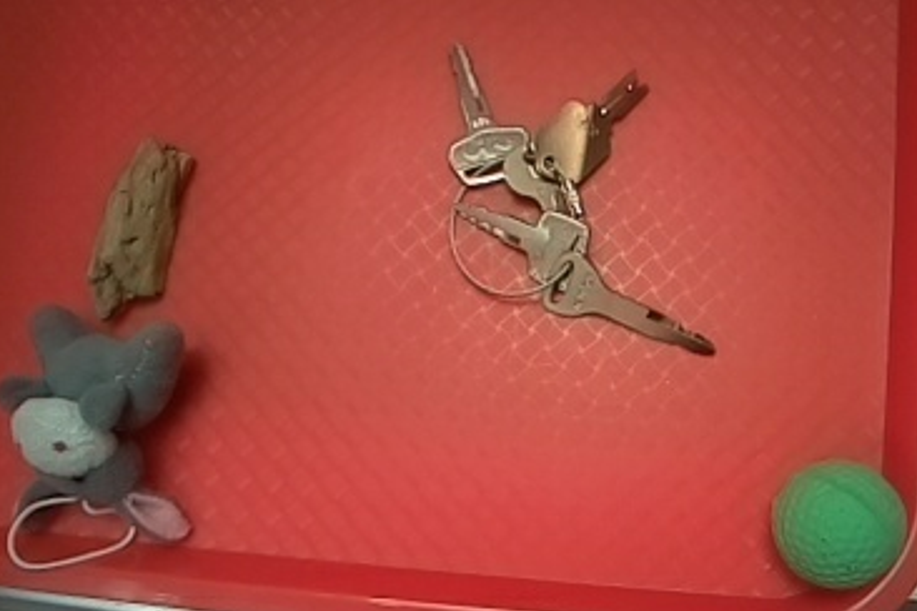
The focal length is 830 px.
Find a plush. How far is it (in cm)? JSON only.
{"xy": [88, 429], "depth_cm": 26.3}
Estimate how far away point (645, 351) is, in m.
0.293
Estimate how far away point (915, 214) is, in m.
0.288
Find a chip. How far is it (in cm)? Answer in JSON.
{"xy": [139, 229], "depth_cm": 29.3}
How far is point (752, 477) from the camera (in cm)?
28.9
